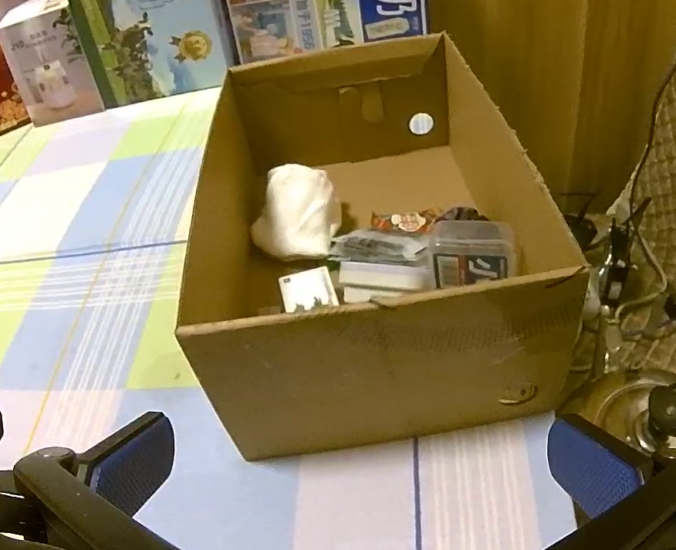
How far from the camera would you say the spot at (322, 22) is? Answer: The spot at (322, 22) sits about 746 millimetres away.
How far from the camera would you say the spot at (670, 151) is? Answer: The spot at (670, 151) sits about 803 millimetres away.
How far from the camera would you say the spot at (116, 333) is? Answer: The spot at (116, 333) sits about 473 millimetres away.
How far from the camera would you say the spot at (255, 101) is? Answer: The spot at (255, 101) sits about 540 millimetres away.
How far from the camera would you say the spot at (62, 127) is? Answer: The spot at (62, 127) sits about 793 millimetres away.
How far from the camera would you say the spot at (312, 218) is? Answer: The spot at (312, 218) sits about 477 millimetres away.
